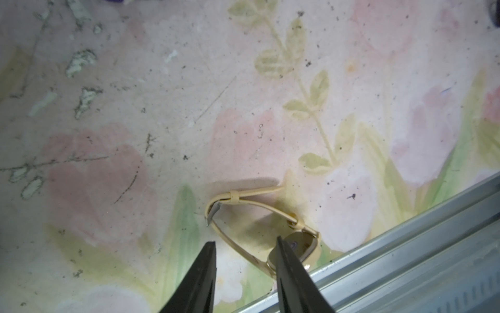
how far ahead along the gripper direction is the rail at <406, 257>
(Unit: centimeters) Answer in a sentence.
Only counting the approach direction, the rail at <406, 257> is forward of the fingertip plane by 4 centimeters.

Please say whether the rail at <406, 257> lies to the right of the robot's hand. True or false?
true

